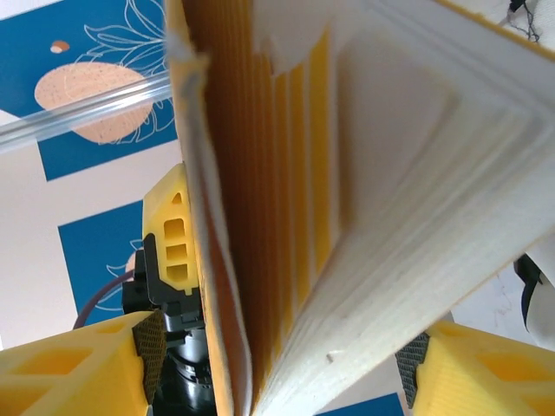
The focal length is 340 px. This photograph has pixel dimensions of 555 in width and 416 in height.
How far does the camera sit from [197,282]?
18.1cm

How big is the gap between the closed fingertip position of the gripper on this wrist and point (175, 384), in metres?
0.206

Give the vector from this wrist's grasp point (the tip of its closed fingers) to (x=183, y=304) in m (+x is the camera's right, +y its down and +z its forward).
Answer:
(-0.050, 0.018, 0.087)

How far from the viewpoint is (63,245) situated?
2.471 feet

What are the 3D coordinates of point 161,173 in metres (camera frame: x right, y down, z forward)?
(-0.251, -0.073, 0.754)

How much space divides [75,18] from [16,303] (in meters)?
0.617

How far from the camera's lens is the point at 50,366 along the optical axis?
0.070 meters

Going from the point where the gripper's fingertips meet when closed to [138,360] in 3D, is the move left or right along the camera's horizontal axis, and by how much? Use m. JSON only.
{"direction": "left", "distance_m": 0.033}

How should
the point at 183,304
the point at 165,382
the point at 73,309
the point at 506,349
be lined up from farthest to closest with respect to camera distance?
the point at 73,309
the point at 165,382
the point at 183,304
the point at 506,349

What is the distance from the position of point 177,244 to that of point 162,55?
0.619 m

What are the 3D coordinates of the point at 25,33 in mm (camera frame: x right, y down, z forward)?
(-395, -275, 534)

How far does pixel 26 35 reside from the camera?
53.9 centimetres

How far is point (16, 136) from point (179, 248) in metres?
0.813

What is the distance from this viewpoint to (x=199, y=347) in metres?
0.216

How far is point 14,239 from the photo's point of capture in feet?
2.504

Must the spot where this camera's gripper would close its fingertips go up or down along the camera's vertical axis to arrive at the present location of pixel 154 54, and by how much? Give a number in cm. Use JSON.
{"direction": "up", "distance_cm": 33.4}

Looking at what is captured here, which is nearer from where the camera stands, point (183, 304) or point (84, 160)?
point (183, 304)

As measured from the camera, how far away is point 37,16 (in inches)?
20.12

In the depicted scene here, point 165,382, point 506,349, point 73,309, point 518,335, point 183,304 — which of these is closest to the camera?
point 506,349

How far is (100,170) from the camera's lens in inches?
29.97

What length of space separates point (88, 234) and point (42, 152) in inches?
8.68

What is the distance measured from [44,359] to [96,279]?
2.512 ft

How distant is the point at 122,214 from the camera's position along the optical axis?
29.52 inches

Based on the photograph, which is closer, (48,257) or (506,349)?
(506,349)

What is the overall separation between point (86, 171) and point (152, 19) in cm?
37.3

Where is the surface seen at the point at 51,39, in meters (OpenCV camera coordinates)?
(-0.371, -0.278, 0.560)

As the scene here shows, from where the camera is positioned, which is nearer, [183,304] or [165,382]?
[183,304]
